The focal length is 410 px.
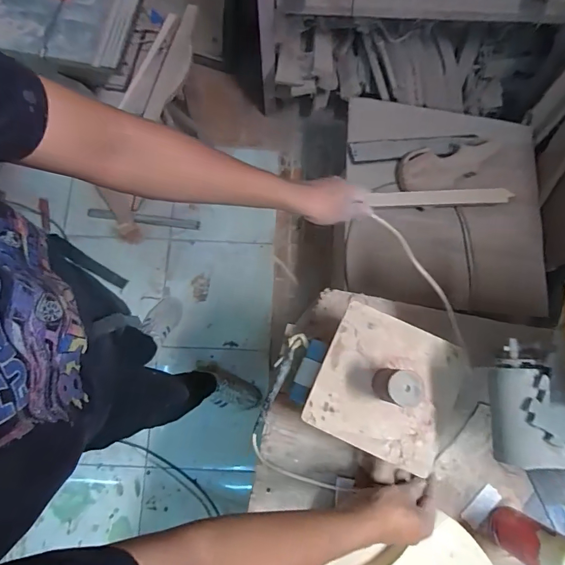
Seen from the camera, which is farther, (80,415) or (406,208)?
(406,208)

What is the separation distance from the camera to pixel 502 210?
121.6 cm

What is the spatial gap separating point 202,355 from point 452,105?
4.167 feet

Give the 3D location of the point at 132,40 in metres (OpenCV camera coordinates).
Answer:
(-0.408, -0.661, 1.108)

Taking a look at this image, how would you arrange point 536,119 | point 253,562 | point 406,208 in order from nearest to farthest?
point 253,562 < point 406,208 < point 536,119

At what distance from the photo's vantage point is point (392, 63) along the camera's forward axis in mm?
1434

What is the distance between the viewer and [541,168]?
1.32 metres

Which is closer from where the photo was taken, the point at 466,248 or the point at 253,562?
the point at 253,562

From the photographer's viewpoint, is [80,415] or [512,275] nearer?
[80,415]

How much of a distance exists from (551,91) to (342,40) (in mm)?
688

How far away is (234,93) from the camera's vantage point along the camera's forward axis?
1.61 m

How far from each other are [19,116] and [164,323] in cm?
114.2

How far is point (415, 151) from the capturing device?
121.3cm

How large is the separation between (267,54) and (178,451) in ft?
4.36

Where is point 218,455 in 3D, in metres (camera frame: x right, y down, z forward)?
(-0.216, 0.585, 1.373)

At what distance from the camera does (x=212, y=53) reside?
5.246ft

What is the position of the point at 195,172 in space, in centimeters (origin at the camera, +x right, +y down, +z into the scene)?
(-9.7, -12.2, 45.1)

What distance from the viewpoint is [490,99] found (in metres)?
1.46

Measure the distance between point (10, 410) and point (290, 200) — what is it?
0.37 metres

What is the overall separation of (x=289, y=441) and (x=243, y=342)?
744mm

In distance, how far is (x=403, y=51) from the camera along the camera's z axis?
1.43 m

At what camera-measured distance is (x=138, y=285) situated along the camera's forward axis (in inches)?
57.37

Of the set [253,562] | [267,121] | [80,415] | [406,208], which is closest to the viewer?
[253,562]
